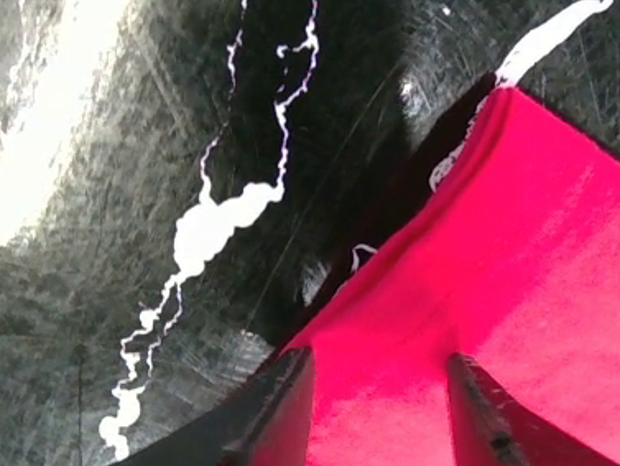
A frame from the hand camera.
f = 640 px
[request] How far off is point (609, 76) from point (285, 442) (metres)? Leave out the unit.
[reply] 0.096
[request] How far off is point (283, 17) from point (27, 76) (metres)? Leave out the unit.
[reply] 0.046
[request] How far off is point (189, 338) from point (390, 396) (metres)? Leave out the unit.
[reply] 0.051
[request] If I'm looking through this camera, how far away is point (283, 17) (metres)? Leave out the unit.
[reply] 0.119
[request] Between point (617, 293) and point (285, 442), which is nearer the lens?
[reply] point (285, 442)
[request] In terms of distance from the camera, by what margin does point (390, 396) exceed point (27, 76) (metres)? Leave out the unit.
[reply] 0.036
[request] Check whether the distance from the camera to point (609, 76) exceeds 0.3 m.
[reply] no
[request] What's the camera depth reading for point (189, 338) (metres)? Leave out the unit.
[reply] 0.149
